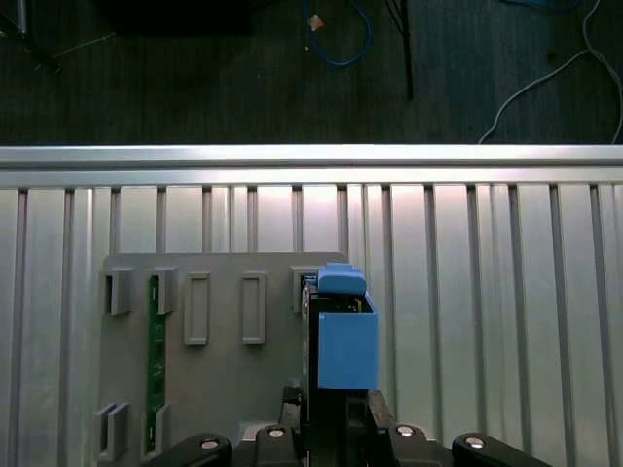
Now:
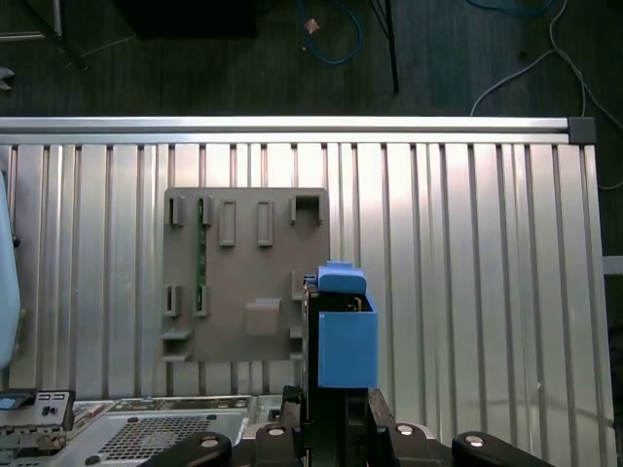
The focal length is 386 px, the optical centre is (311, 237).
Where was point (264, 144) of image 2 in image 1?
[251, 186]
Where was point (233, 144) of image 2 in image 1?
[206, 186]
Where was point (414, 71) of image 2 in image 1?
[430, 74]
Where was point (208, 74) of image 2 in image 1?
[197, 77]
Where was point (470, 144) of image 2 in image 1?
[552, 185]
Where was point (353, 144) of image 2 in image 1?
[384, 186]
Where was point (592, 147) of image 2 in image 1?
out of view
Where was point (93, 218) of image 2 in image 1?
out of view
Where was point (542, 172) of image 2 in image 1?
out of view
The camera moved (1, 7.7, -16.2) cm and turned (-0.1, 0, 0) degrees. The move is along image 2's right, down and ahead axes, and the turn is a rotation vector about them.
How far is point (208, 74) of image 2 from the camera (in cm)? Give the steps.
Match in image 1: (197, 77)
Lens distortion: small
Corrected for the turn = (197, 77) rotated by (0.1, 0, 0) degrees = (197, 76)
Disparity in x = 197 - 208 = -11 px
Pixels from centre = 197 - 311 = -114 px
Depth = (focal length * move right - pixels from centre * move ahead) / disparity = (386 * 1 - (-114) * (-16.2)) / (-11) = (386 - 1846.8) / (-11) = -1460.8 / (-11) = 132.8 cm
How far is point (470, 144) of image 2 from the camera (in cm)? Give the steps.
Match in image 1: (552, 185)
Lens distortion: small
Corrected for the turn = (552, 185) rotated by (0.1, 0, 0) degrees = (552, 184)
Disparity in x = 552 - 470 = 82 px
Pixels from centre = 552 - 311 = 241 px
Depth = (focal length * move right - pixels from centre * move ahead) / disparity = (386 * 1 - 241 * (-16.2)) / 82 = (386 - (-3904.2)) / 82 = 4290.2 / 82 = 52.3 cm
